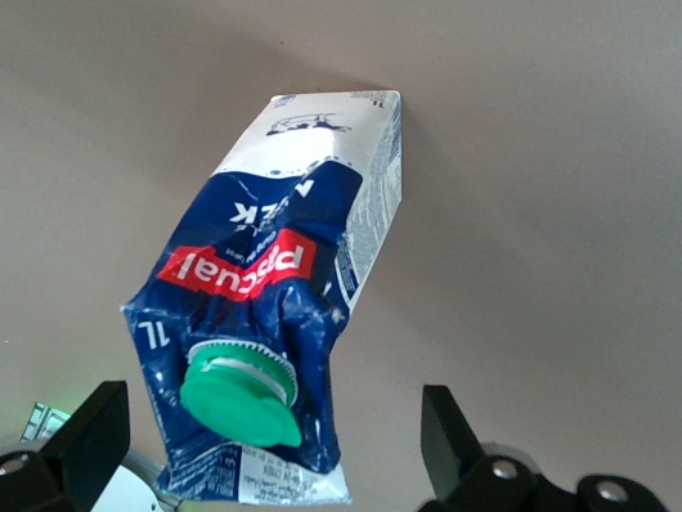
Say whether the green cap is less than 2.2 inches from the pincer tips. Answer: yes
